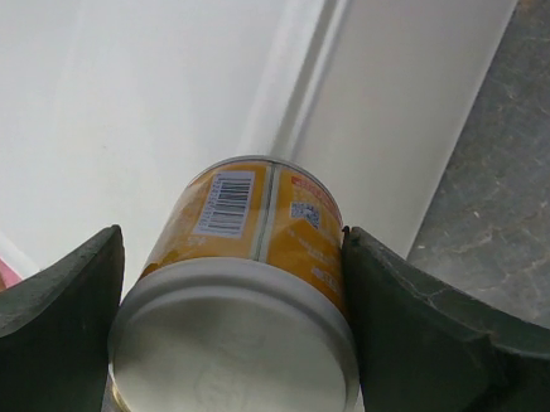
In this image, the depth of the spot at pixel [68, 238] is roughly 28.9 cm.
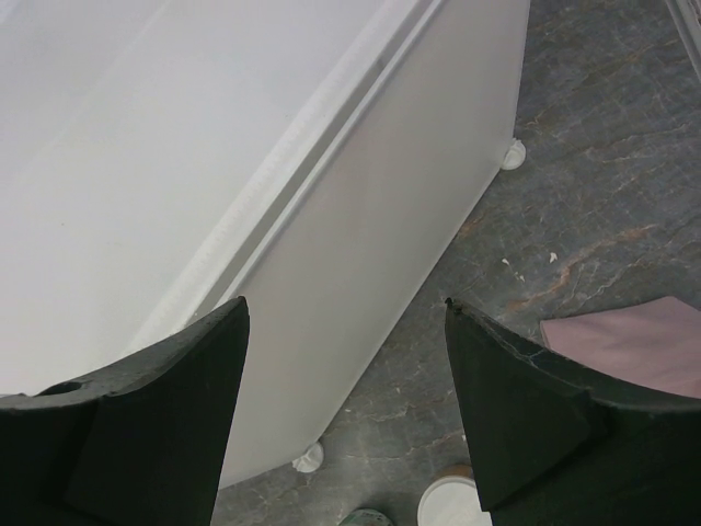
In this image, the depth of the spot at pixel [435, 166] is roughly 31.4 cm.
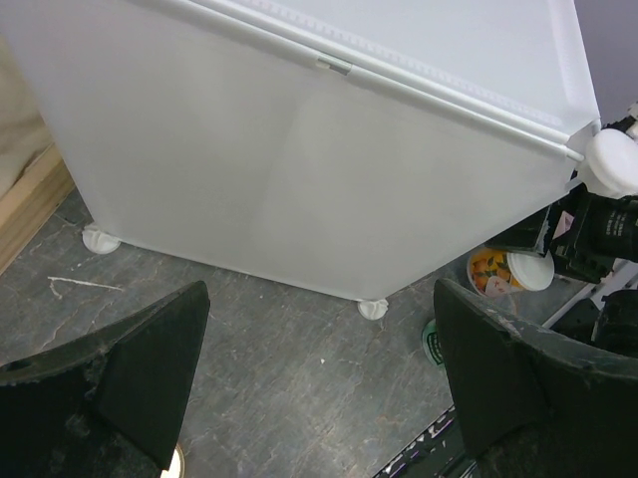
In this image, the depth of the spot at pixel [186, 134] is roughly 22.5 cm.
